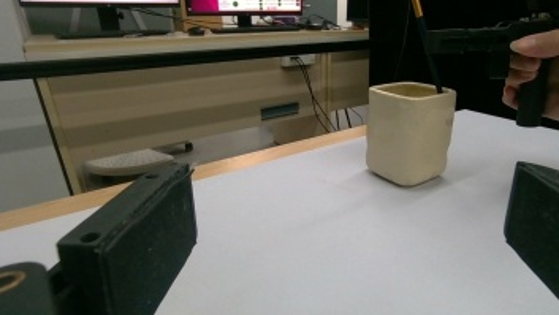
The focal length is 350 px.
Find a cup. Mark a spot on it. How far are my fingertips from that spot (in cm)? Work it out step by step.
Where the fingertips would meet: at (341, 179), depth ≈ 11.4 cm
Cup: at (410, 111), depth ≈ 36.2 cm
Ahead = object depth − fingertip depth = 36.2 − 11.4 = 24.8 cm
Right of the fingertips ≈ 9.4 cm
Down from the fingertips ≈ -5.5 cm
Straight-line distance = √(ahead² + right² + down²) = √(24.8² + 9.4² + (-5.5)²) = 27.1 cm
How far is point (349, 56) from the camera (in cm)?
174.2
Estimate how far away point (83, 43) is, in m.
1.118
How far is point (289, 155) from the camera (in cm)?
50.3
